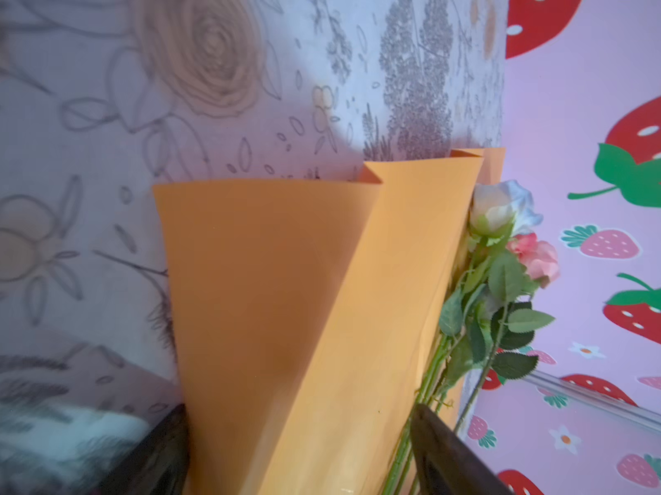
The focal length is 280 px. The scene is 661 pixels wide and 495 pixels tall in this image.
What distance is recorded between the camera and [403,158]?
0.182 meters

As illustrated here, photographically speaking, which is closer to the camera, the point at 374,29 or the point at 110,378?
the point at 110,378

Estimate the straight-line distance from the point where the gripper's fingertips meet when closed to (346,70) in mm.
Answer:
132

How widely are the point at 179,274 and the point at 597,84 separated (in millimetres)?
474

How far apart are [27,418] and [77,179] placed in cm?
5.3

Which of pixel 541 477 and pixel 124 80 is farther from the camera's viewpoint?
pixel 541 477

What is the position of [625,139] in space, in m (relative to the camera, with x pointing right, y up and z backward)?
(0.352, 0.121, -0.379)

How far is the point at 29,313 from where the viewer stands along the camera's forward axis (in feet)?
0.175

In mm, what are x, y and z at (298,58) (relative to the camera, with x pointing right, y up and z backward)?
(-12, 64, -103)

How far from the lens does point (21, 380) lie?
0.176 feet

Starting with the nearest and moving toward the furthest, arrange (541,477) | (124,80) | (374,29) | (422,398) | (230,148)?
1. (124,80)
2. (230,148)
3. (374,29)
4. (422,398)
5. (541,477)

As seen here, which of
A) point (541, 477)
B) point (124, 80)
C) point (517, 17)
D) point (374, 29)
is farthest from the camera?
point (541, 477)

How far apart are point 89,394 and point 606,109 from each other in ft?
1.708

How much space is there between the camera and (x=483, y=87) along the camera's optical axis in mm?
287

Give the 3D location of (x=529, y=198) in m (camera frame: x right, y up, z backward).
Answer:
(0.207, 0.047, -0.317)

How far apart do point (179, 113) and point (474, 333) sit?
356 millimetres

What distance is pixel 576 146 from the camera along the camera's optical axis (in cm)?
40.6

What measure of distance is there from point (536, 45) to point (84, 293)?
0.467 m

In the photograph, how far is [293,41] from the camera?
9.9cm

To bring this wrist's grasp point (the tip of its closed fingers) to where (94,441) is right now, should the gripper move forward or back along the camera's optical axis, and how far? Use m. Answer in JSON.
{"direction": "back", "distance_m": 0.024}

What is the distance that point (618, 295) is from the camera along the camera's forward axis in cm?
54.9

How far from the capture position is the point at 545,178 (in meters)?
0.455

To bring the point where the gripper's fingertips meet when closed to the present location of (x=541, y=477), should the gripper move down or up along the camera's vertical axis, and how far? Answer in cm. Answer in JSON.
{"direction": "down", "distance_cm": 49.1}

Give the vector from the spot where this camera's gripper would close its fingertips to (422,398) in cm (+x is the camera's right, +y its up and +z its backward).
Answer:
(10.8, -9.8, -21.2)

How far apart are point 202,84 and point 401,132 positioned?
12.7 centimetres

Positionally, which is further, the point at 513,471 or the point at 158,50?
the point at 513,471

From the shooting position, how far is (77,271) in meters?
0.059
